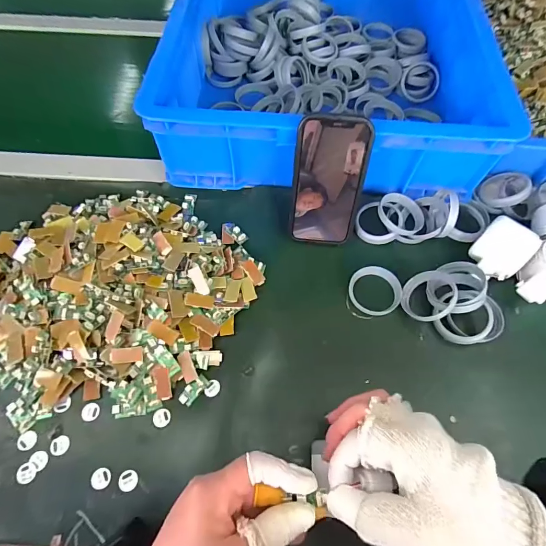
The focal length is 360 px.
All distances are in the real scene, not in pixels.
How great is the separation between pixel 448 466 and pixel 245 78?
23.91 inches

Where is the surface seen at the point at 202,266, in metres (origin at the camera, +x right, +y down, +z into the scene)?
(-0.081, -0.007, 0.413)

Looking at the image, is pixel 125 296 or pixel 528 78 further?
pixel 528 78

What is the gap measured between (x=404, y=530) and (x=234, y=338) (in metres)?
0.23

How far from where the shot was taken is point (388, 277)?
419 millimetres

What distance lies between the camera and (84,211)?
1.534 ft

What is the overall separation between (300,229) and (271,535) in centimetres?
30.5

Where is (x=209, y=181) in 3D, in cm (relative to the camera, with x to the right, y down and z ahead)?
(-8.4, -12.2, 47.5)

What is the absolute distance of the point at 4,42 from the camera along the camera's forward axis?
74.8cm

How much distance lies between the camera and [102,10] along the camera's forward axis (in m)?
1.28

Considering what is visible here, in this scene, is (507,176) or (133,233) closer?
(133,233)

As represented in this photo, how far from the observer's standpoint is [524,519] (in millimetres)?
217

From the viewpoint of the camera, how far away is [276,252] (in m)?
0.44

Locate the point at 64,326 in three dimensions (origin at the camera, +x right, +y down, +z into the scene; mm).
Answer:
(-219, 56, 376)

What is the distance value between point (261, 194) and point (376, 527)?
1.247 feet

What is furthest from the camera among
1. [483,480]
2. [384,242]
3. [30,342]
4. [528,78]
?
[528,78]

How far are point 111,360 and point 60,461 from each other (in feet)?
0.32

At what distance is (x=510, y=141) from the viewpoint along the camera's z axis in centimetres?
38.3

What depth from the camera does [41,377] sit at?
36.3cm

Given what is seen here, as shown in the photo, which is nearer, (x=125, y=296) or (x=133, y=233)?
(x=125, y=296)

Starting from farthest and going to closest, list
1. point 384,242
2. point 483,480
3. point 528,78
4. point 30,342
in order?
point 528,78
point 384,242
point 30,342
point 483,480

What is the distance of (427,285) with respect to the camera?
0.41m

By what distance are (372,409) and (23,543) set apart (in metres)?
0.32
